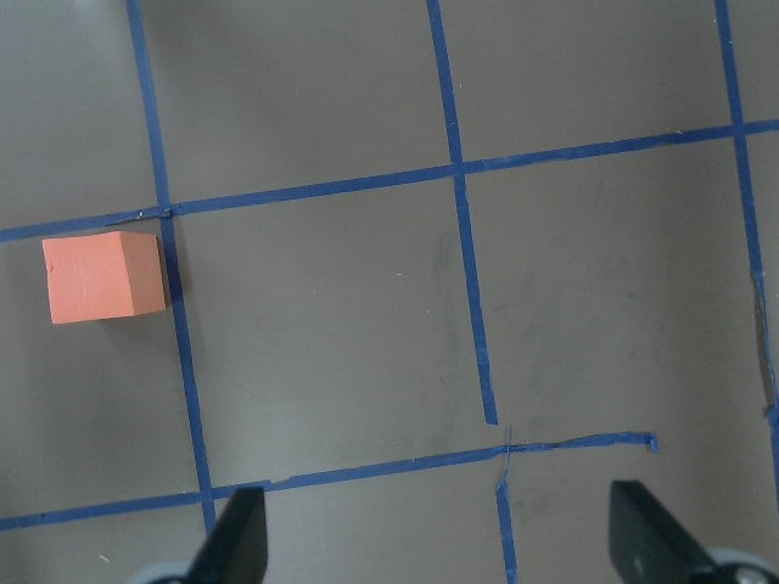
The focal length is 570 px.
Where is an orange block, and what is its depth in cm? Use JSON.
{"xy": [106, 274], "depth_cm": 40.5}
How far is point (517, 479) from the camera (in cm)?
47.2
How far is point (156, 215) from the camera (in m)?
0.459
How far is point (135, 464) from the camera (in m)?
0.467
